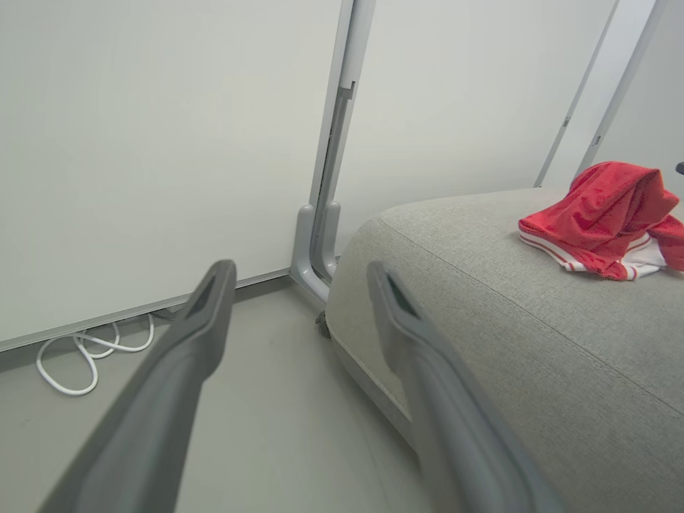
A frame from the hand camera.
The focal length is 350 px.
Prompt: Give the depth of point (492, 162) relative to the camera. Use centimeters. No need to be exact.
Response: 118 cm

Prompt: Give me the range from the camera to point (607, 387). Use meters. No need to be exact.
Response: 0.32 m

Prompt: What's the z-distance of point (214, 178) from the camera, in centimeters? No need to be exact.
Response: 59 cm

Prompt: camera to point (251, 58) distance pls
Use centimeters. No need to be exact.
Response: 53 cm

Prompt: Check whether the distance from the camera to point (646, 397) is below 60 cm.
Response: yes

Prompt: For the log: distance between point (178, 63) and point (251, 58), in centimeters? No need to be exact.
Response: 12 cm

